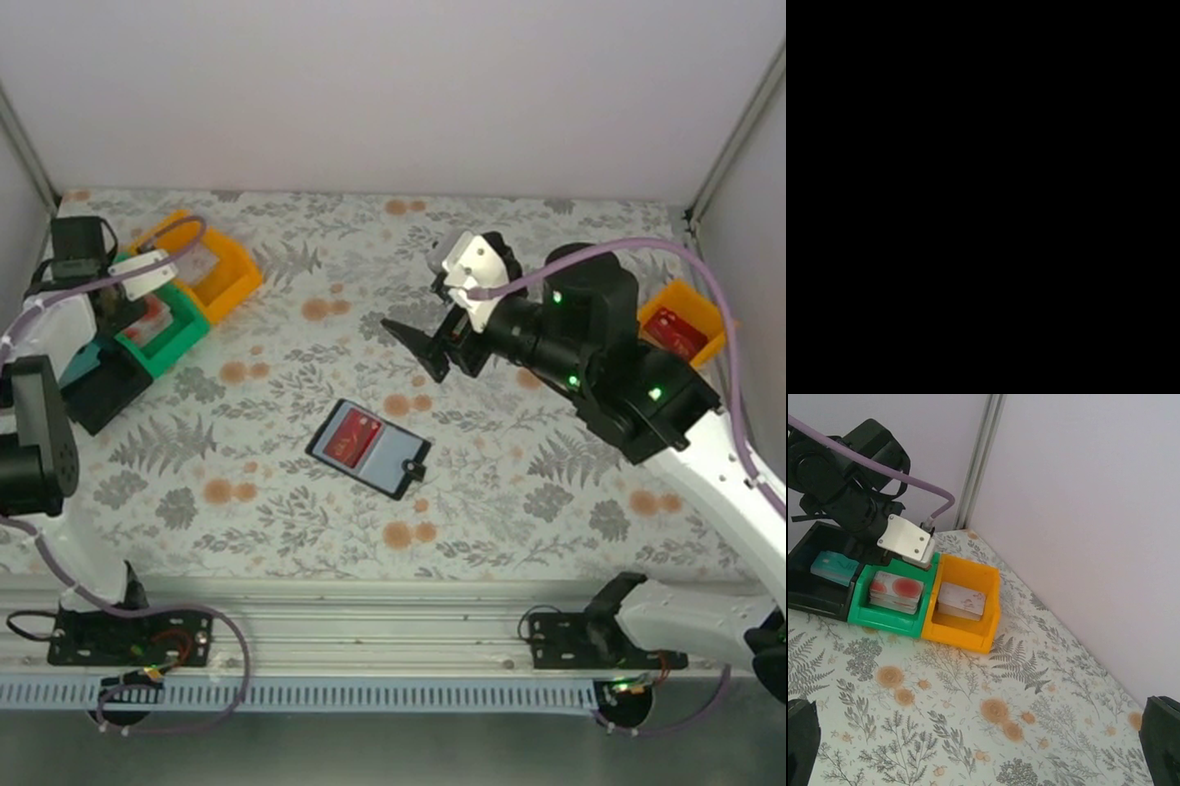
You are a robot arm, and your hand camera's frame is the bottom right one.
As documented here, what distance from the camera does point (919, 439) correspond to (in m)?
0.739

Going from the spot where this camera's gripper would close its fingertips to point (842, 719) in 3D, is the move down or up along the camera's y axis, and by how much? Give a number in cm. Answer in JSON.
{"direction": "down", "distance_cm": 14.2}

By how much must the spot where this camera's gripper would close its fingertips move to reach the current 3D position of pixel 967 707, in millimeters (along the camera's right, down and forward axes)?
(-26, 148, 446)

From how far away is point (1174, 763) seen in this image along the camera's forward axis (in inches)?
3.27

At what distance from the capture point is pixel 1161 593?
0.575m

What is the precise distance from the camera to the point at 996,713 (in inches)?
21.61

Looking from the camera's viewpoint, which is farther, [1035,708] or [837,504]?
[1035,708]

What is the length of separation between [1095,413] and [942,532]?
44.4 cm

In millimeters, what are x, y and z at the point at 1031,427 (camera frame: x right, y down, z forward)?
(95, -333, 720)

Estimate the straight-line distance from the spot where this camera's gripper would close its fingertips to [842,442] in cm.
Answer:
41.2

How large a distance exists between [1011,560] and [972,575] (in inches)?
7.30

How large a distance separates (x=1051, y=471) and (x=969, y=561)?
0.245 m

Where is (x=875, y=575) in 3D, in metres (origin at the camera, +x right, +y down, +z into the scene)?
(-0.200, -0.028, 0.643)

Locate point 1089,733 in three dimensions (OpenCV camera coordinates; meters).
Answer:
(0.171, 0.233, 0.569)

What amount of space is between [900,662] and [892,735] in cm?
12.4

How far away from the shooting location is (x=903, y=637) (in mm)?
609

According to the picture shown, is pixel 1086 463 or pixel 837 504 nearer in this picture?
pixel 837 504

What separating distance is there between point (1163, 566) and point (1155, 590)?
0.137 feet

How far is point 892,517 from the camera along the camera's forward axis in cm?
50.7

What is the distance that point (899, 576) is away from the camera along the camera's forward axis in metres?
0.659

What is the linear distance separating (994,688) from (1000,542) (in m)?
0.406

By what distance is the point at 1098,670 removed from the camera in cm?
68.4

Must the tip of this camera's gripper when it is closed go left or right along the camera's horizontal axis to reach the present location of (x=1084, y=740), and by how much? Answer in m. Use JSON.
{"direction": "right", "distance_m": 0.160}

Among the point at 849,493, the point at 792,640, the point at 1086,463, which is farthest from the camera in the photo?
the point at 1086,463

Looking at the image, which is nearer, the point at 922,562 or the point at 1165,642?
the point at 922,562

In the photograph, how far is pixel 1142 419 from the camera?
54.3 centimetres

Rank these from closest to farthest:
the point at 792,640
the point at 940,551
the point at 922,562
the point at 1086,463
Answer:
the point at 922,562 → the point at 792,640 → the point at 1086,463 → the point at 940,551
